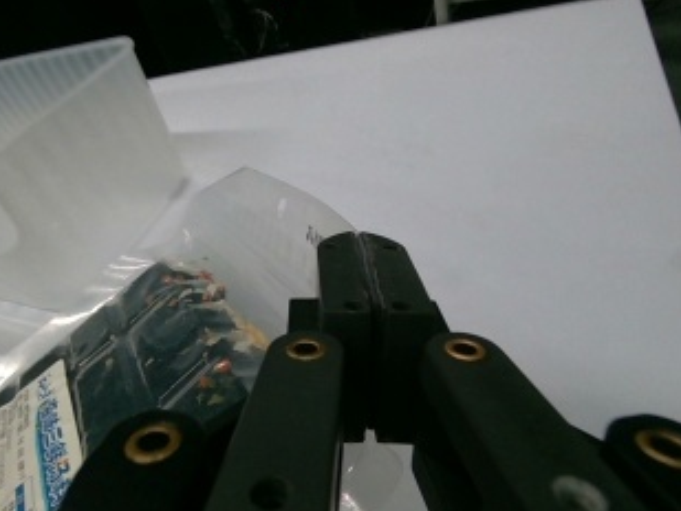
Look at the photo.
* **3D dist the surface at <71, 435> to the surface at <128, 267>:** 9.8 cm.
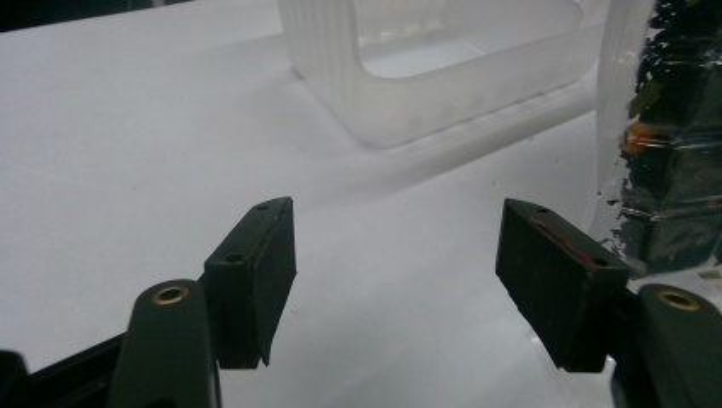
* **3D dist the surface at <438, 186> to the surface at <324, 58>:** 10.0 cm.
